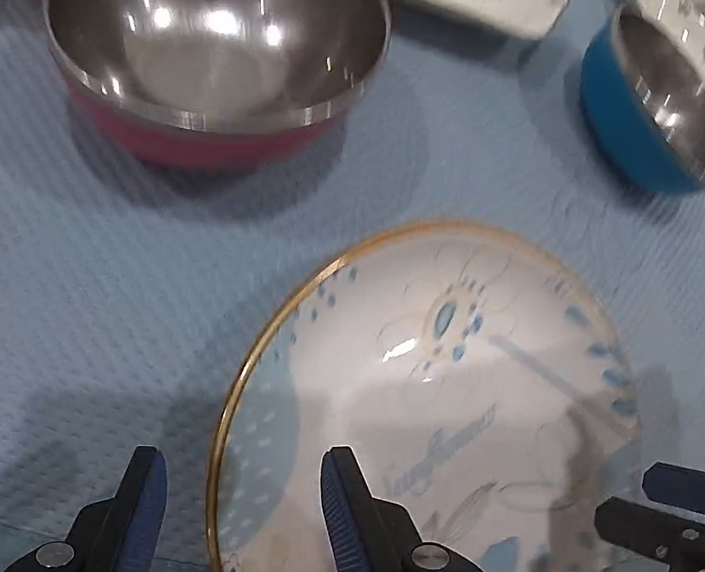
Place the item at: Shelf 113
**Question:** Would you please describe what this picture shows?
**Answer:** A decorated plate with a gold rim sits on a light blue textured surface near metal-lined pink and blue bowls, with dark gripper fingers at the bottom edge.

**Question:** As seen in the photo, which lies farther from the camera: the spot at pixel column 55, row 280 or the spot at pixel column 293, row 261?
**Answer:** spot at pixel column 293, row 261

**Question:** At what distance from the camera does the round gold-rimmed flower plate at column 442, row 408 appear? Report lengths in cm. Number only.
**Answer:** 17.9

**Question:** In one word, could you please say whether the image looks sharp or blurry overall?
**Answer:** Blurry

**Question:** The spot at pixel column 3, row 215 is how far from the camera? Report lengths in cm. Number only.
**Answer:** 14.8

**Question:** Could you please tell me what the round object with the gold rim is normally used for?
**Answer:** Serving or holding food

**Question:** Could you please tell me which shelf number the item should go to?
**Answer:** Shelf 113

